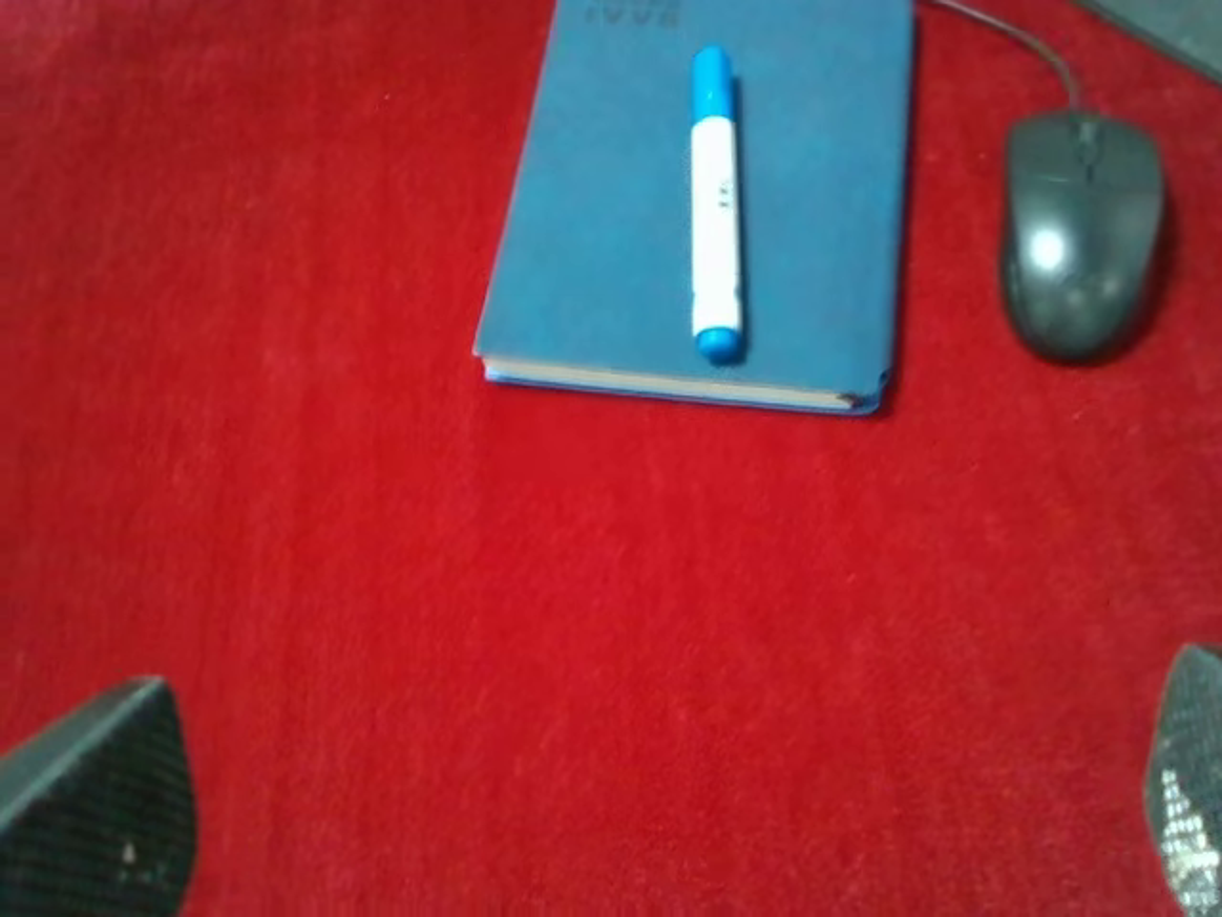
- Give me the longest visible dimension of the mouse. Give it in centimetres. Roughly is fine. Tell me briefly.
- Physically, the mouse is about 10 cm in length.
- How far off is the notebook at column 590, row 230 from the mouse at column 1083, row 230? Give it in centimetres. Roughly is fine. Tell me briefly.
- From the mouse to the notebook it is 18 cm.
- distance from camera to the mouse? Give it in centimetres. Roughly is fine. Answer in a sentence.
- Relative to the camera, the mouse sits at a depth of 42 cm.
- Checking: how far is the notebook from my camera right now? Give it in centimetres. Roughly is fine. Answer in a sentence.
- In camera coordinates, the notebook has a depth of 46 cm.
